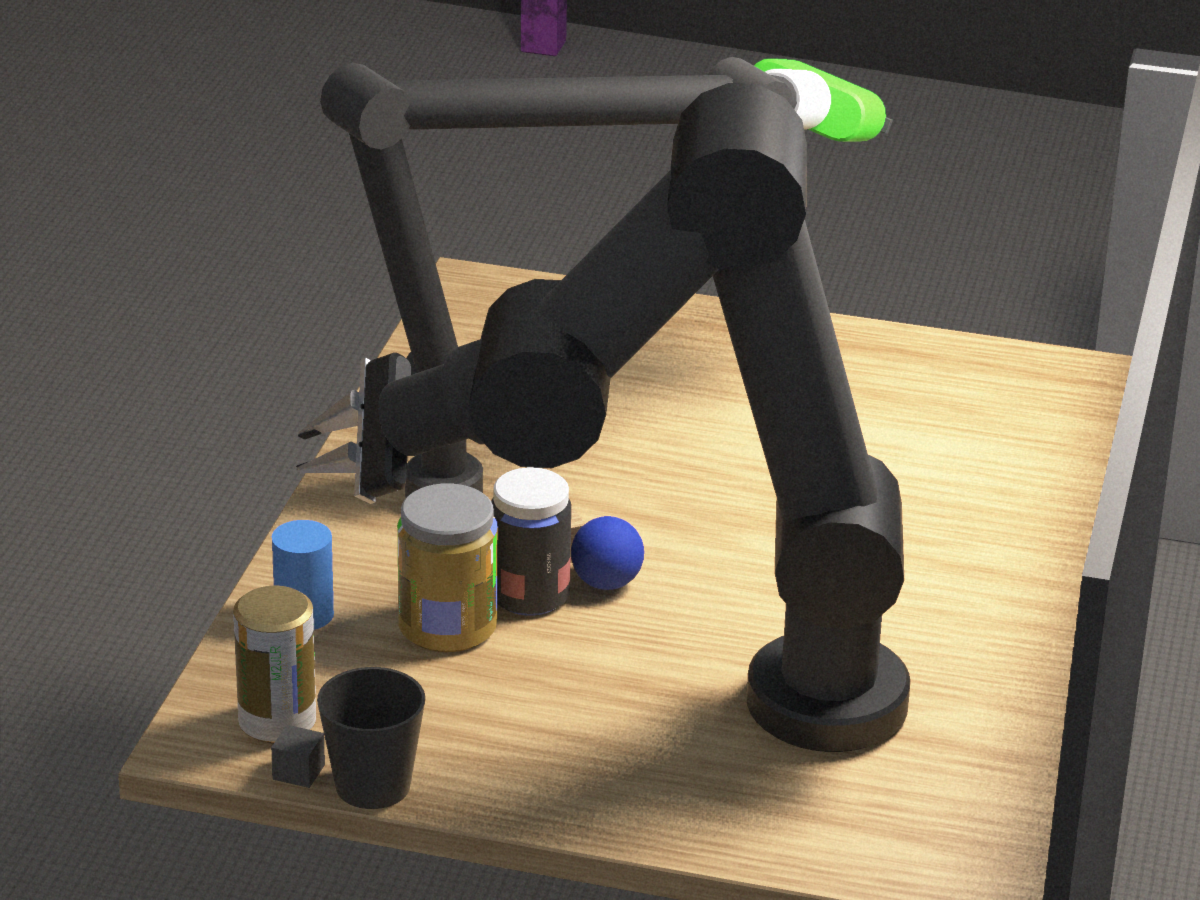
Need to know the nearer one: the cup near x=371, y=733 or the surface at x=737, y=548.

the cup near x=371, y=733

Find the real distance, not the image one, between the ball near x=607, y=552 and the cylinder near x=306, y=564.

0.27 meters

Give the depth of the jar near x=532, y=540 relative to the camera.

2.89 meters

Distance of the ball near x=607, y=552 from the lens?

2.93 meters

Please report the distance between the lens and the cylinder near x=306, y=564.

2.87 meters

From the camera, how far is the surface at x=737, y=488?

3.12 meters

